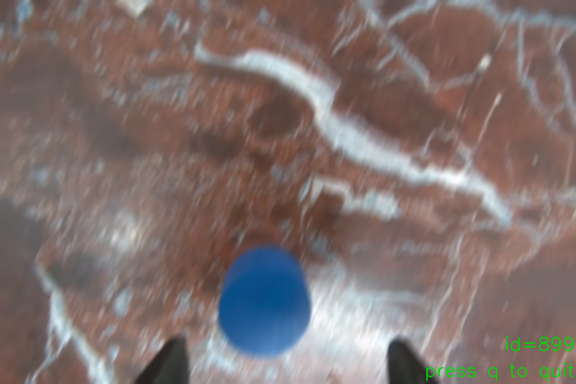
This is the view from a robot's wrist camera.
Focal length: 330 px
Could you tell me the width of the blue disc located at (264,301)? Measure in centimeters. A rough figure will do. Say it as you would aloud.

Three centimetres.

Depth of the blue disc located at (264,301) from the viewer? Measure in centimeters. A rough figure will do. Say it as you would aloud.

Ten centimetres.

